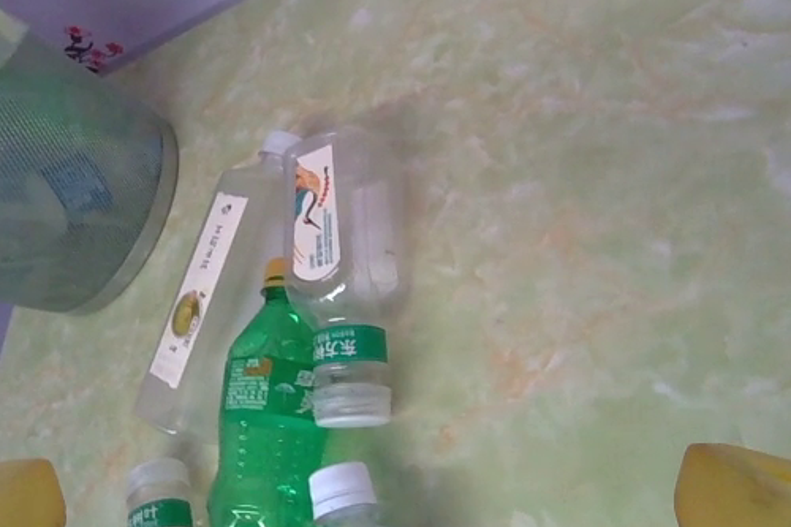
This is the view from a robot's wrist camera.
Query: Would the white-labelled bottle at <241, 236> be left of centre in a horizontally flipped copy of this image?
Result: no
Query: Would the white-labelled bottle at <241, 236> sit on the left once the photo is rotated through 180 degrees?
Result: no
